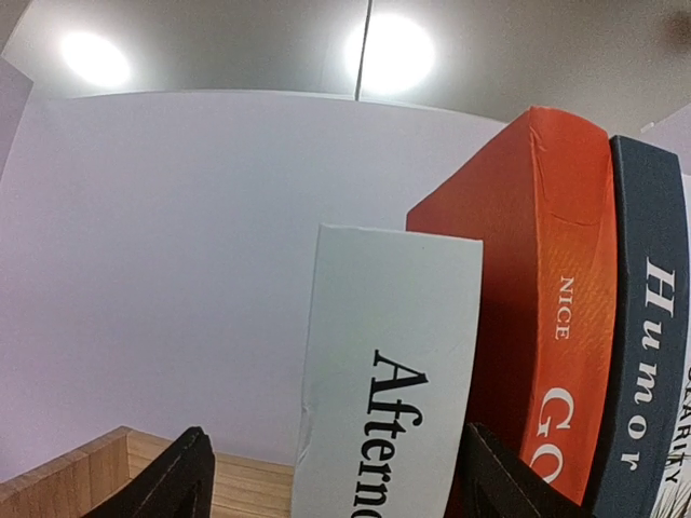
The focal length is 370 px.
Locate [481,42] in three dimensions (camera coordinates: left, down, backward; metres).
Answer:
(-0.267, -0.406, -0.578)

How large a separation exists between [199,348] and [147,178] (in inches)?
10.36

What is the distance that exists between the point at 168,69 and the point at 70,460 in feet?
2.057

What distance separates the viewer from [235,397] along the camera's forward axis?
1.490ft

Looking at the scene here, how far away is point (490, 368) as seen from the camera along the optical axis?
11.9cm

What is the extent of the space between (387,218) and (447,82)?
0.286 metres

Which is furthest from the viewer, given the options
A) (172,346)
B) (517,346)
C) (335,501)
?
(172,346)

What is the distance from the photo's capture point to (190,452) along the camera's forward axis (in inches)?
3.13

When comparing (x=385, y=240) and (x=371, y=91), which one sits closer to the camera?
(x=385, y=240)

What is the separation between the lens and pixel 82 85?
56.3 cm

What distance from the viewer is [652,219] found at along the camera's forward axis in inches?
3.93

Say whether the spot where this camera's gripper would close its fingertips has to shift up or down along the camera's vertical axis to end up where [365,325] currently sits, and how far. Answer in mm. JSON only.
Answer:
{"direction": "up", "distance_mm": 36}

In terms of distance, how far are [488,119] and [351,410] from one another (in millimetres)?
595

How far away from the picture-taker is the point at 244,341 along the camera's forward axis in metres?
0.465

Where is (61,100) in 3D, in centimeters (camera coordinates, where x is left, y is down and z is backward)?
(52.7, -30.2, -52.5)

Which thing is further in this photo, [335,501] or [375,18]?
[375,18]

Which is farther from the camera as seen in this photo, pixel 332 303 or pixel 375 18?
pixel 375 18

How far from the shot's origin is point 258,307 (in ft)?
1.546

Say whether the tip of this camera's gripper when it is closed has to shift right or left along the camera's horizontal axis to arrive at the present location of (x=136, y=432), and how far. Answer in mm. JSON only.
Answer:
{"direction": "left", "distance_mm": 182}

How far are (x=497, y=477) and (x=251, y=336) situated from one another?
427 millimetres

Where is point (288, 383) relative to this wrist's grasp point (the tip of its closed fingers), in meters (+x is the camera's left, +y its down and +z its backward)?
(0.062, 0.107, -0.362)

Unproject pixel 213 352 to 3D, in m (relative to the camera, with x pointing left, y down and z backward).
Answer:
(0.165, 0.122, -0.463)

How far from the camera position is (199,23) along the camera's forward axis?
58.0 cm

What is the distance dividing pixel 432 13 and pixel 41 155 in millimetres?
776

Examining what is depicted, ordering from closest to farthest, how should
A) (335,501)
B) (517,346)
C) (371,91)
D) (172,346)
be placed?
(335,501)
(517,346)
(172,346)
(371,91)

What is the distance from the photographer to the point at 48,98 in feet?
1.817

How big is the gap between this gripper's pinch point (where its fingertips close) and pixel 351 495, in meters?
0.014
